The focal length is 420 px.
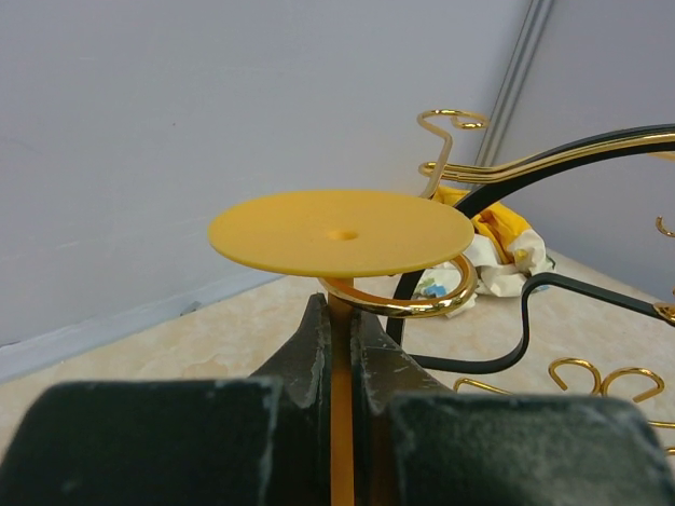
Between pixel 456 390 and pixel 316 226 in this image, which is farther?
pixel 316 226

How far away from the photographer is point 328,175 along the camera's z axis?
55.8 cm

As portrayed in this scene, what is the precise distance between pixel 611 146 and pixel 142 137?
1.122 ft

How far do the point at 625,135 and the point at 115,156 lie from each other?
35.6cm

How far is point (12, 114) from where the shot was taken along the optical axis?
0.945ft

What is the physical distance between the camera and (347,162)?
0.57 m

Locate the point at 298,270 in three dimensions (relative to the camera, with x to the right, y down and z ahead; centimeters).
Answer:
(-0.8, 0.4, 9.1)

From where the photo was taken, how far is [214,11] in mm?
352

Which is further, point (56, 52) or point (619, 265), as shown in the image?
point (619, 265)

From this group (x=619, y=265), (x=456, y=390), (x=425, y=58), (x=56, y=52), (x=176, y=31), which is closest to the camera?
(x=456, y=390)

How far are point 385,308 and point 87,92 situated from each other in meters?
0.32

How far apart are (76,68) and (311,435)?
0.35 metres

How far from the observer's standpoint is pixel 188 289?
1.539ft

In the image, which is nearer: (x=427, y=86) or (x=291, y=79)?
(x=291, y=79)

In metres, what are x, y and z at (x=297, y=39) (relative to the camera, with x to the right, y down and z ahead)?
(-0.041, -0.217, 0.425)

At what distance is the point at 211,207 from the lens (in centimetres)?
44.7

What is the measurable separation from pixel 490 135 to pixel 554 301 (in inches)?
15.04

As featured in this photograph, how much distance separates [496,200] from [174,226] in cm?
32.5

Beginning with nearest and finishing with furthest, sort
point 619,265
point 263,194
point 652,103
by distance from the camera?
point 263,194, point 652,103, point 619,265

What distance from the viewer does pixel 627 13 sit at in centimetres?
65.8

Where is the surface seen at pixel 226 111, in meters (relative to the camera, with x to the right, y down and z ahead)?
(-0.107, -0.136, 0.406)

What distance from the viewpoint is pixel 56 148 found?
317mm

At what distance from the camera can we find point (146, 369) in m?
0.37
